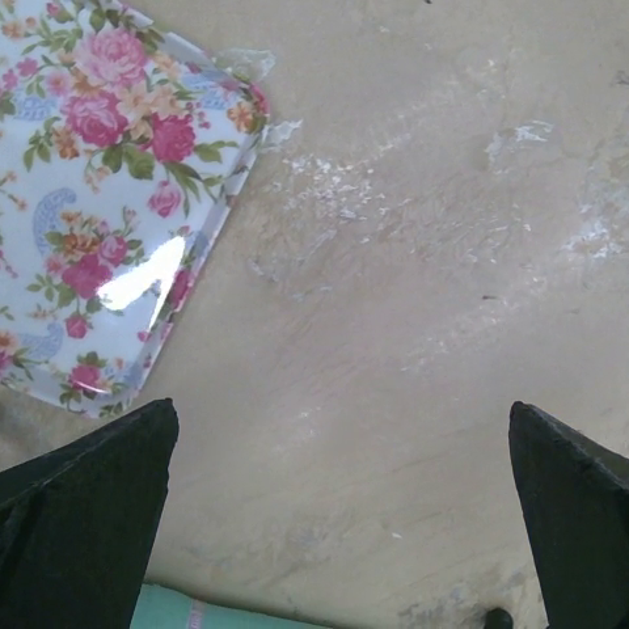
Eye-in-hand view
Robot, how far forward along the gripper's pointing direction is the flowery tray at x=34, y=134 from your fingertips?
approximately 0.192 m
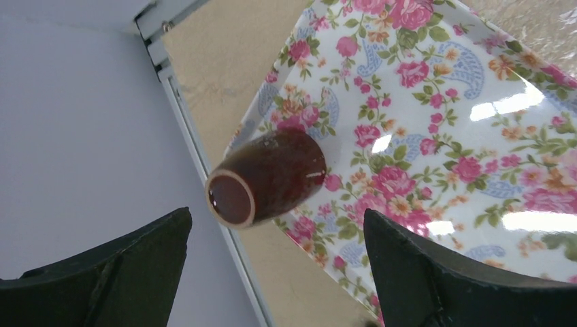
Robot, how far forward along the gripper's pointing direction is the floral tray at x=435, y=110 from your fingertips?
approximately 0.079 m
